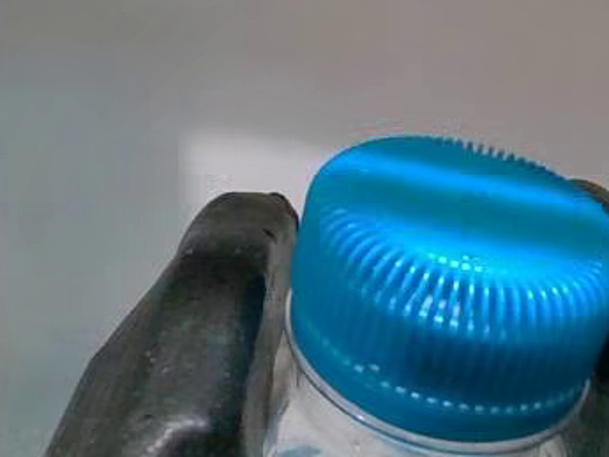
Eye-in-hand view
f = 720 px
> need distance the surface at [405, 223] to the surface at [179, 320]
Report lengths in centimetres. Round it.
2 cm.
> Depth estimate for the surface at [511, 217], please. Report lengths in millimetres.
64 mm.
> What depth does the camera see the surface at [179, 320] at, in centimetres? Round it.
6 cm.
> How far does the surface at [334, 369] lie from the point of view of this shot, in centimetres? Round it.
6 cm.
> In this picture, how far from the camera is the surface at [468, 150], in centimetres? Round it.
8 cm.
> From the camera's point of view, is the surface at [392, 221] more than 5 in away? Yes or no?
No.
